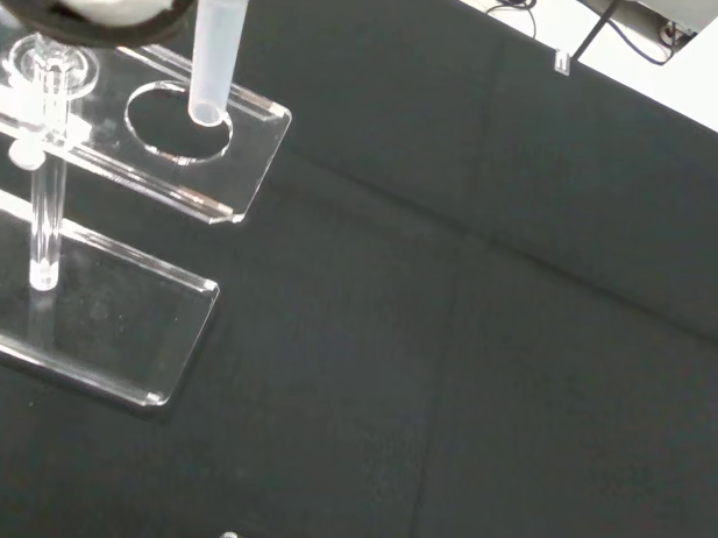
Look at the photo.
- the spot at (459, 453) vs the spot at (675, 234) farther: The spot at (675, 234).
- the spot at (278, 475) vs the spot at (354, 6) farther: The spot at (354, 6).
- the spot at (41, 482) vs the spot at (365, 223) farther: The spot at (365, 223).
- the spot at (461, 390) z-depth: 525 mm.
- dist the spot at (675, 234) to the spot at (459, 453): 382 mm.
